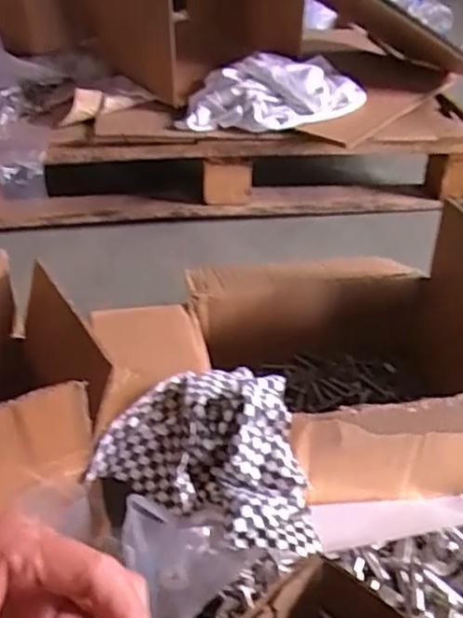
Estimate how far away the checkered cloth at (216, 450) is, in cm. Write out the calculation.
Opposite edges: (85, 477), (305, 477)
Actual span ≈ 21.1 cm
Span in the image = 305 - 85 = 220 px
Focal length ≈ 620 px
Distance from the camera = focal length · actual span / span in the image = 620 · 21.1 / 220 = 59.5 cm
